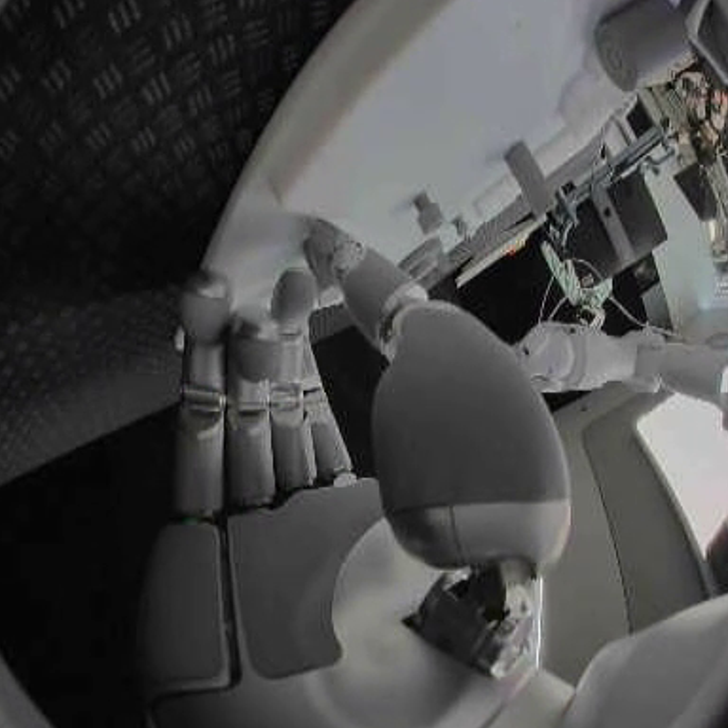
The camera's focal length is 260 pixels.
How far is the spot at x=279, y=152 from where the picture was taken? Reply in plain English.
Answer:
The camera is 5.9 cm from the spot at x=279, y=152.
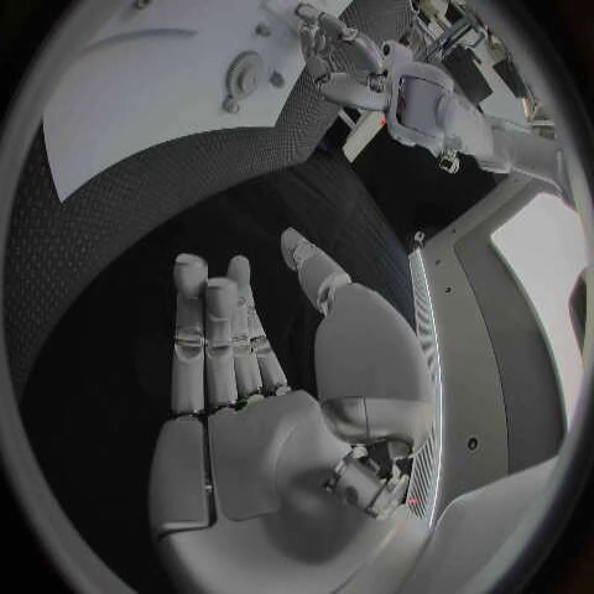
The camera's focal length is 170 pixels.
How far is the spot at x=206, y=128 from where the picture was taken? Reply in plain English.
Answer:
The camera is 17.6 cm from the spot at x=206, y=128.
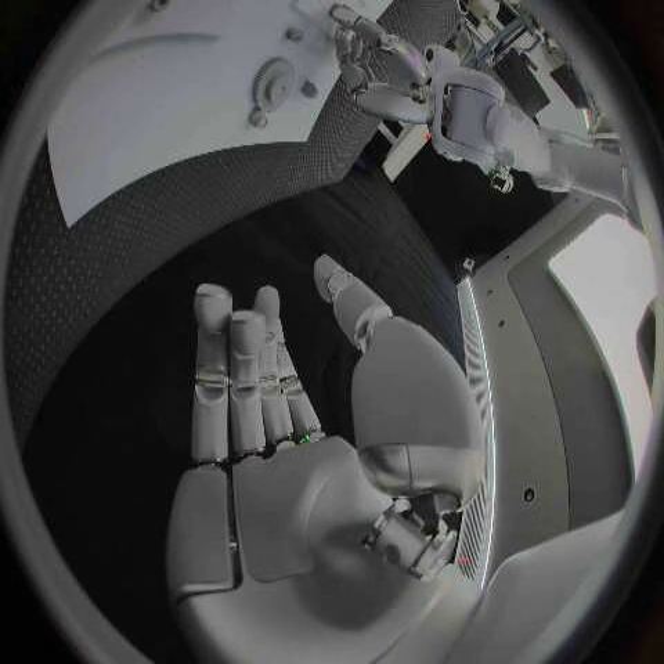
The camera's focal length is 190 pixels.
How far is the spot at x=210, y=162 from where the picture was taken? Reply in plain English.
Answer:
The camera is 17.4 cm from the spot at x=210, y=162.
